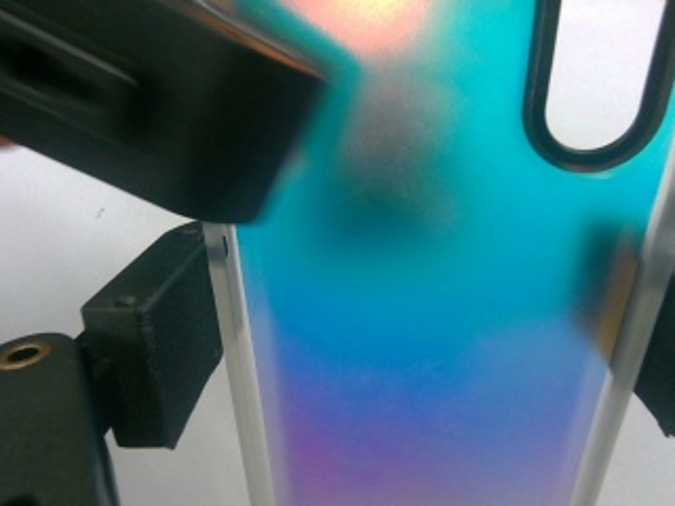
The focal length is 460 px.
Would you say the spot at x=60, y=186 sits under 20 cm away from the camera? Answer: no
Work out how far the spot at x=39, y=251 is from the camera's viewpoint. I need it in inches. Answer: 12
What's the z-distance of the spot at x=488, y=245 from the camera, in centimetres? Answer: 7
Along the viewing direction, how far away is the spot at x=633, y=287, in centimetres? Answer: 7
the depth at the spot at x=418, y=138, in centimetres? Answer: 6
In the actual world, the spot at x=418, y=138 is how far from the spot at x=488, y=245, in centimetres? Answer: 2
